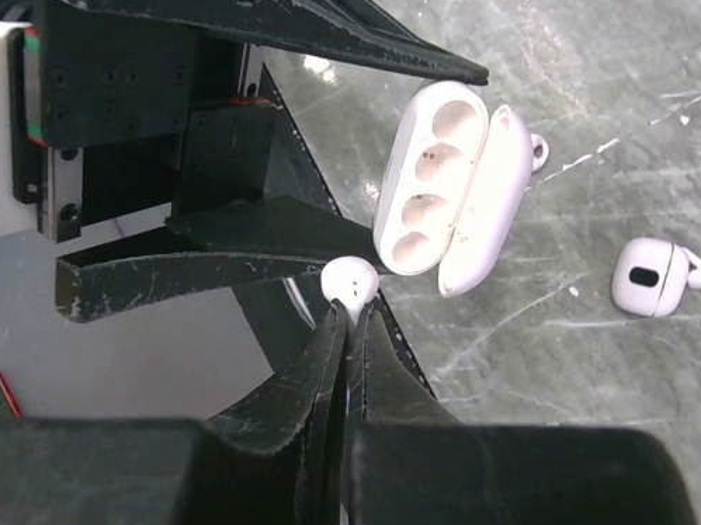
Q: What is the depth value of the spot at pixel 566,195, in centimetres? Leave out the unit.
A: 40
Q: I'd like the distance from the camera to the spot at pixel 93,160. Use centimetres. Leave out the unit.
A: 18
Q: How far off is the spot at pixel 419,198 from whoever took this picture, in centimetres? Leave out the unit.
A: 19
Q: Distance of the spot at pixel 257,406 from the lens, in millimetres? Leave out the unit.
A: 83
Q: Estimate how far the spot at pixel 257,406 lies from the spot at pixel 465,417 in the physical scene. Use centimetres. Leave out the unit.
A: 39
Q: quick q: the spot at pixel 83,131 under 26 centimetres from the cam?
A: Yes.
